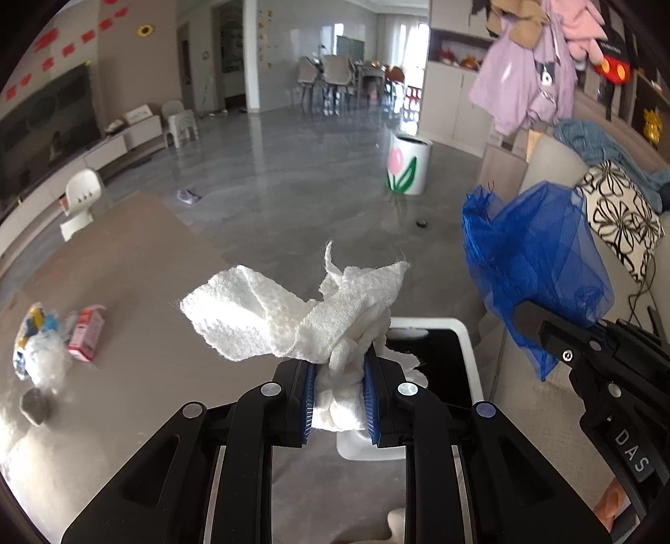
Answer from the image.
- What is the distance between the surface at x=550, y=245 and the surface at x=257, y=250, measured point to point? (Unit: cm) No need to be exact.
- 97cm.
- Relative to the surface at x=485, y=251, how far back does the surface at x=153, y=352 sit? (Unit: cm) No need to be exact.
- 13cm.
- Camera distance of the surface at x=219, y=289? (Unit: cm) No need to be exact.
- 10cm.
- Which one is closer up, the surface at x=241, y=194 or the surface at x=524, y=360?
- The surface at x=524, y=360.
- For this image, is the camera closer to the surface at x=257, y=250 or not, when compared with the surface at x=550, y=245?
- Nope.
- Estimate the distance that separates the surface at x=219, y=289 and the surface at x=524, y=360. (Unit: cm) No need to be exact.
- 45cm.
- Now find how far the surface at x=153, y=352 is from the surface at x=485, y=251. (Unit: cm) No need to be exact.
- 31cm.
